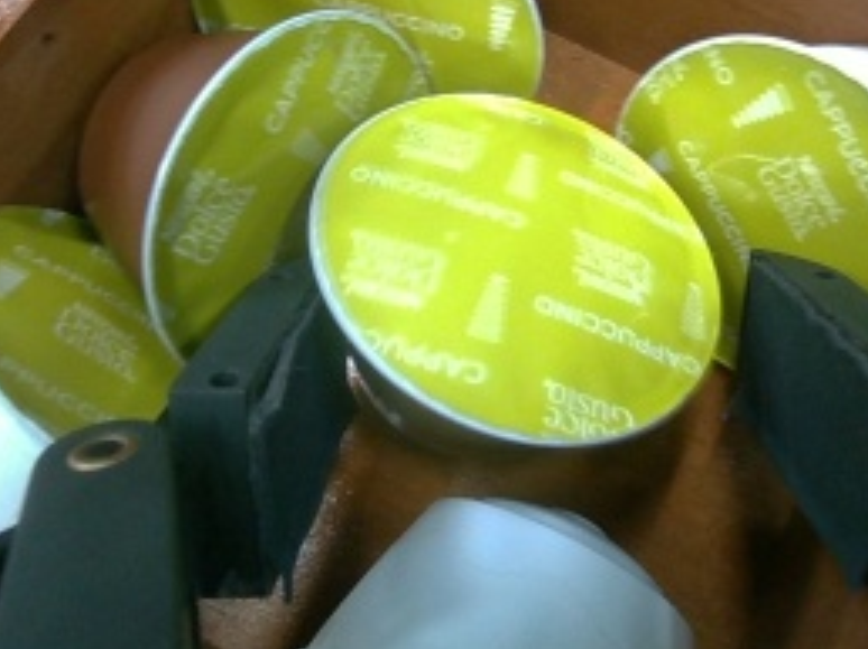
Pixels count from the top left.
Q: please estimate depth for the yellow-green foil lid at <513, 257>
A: ~80 mm
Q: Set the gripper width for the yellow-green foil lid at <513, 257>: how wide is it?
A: ~46 mm
